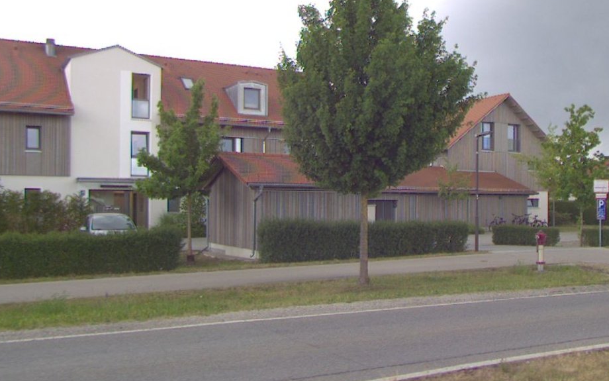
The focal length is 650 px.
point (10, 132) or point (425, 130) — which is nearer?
point (425, 130)

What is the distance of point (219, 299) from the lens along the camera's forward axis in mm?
11318

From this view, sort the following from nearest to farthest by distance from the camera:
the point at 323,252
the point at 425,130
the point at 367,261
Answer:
the point at 425,130 < the point at 367,261 < the point at 323,252

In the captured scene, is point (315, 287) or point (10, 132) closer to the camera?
point (315, 287)

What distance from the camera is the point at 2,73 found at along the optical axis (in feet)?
107

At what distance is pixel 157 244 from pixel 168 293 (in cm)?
563

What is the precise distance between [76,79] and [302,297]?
2577 cm

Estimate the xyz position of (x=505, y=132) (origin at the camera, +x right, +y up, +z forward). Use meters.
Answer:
(15.98, 4.45, 50.78)

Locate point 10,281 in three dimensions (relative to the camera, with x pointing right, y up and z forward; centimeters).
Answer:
(-632, -190, 1449)

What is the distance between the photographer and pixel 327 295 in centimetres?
1108

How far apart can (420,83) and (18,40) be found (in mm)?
29308

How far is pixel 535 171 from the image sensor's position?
5209 centimetres

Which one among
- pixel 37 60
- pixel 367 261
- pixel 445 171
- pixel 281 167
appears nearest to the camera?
pixel 367 261

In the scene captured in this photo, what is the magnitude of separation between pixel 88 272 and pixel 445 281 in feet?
28.2

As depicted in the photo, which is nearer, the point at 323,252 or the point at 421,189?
the point at 323,252

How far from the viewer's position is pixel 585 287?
36.9 ft

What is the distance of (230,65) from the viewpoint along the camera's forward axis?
134 ft

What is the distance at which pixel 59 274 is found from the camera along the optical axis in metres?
15.7

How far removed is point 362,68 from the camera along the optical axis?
47.8ft

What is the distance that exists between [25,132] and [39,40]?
6745 millimetres

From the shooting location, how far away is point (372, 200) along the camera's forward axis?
41116 mm

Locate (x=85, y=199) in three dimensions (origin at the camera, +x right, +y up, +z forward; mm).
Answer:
(-9917, -379, 30406)

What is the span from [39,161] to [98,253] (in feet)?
52.4
